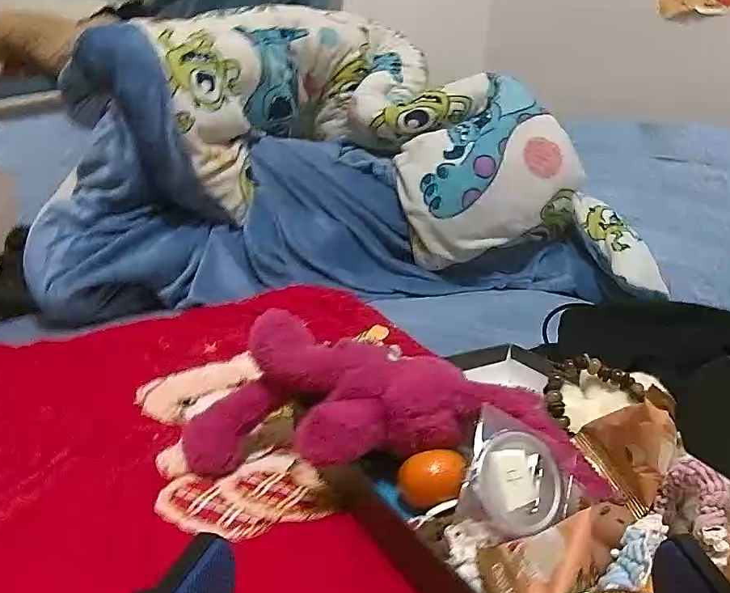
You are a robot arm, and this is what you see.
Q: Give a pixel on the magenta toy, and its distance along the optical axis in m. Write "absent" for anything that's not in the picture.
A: [354, 396], 0.278 m
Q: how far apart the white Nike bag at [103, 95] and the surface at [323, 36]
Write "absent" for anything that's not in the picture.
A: absent
